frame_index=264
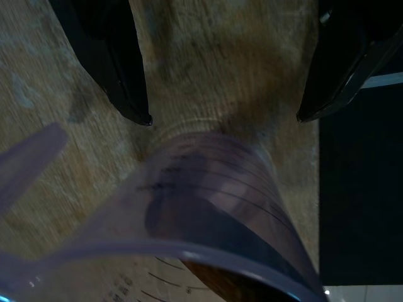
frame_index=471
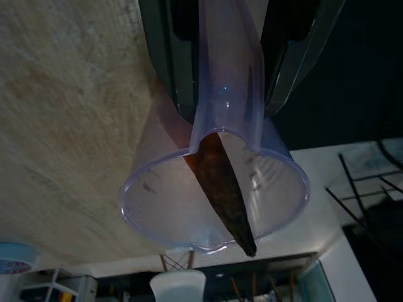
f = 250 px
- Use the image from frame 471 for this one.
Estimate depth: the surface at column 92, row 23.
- 16.0cm
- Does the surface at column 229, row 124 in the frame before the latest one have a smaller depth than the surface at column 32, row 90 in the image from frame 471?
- yes
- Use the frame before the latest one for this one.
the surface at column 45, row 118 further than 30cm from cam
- no
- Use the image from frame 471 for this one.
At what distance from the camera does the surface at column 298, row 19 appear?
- 6.3cm
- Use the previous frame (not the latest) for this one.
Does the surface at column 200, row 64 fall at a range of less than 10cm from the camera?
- no
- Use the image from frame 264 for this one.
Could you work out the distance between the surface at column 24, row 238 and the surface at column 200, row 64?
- 21.1cm
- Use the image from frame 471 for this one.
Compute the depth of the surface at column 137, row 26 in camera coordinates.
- 16.4cm
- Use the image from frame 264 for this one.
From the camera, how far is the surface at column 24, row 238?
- 21.5cm
